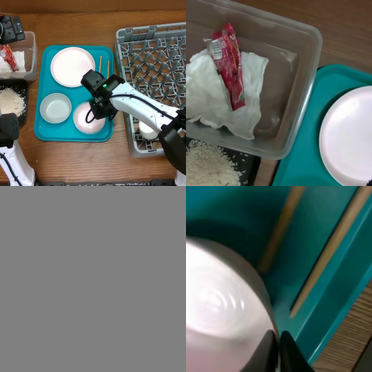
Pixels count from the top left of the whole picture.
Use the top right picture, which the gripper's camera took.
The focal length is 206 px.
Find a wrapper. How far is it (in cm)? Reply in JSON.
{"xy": [228, 63], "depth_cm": 34.3}
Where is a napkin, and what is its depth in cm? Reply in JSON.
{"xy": [202, 95], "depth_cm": 34.7}
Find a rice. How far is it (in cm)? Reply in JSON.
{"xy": [205, 177], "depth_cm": 36.5}
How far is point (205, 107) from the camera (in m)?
0.345
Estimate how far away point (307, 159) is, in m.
0.373
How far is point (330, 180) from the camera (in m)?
0.375
